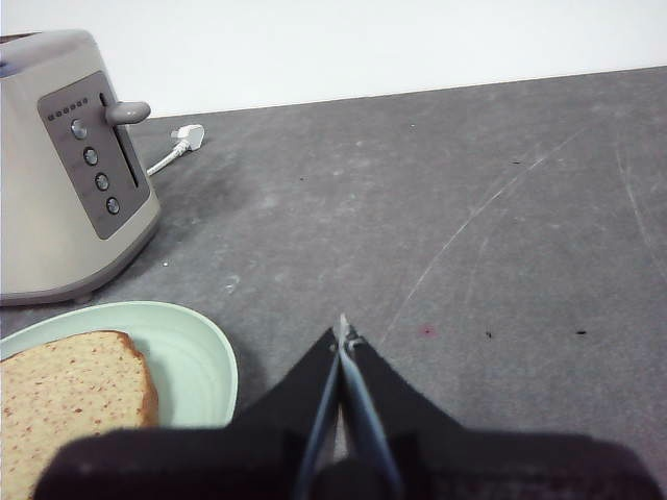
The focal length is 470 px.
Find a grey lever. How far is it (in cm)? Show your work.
Position in the image: (128, 109)
Edge pixels: (105, 114), (149, 114)
Span in the image = 149 - 105 = 44 px
Physical span ~ 3.3 cm
Depth = focal length * physical span / span in the image = 470 * 3.3 / 44 = 35.2 cm
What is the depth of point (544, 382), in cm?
25.6
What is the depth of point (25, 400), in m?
0.264
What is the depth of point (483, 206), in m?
0.419
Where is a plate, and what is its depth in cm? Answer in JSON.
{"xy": [193, 360], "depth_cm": 29.6}
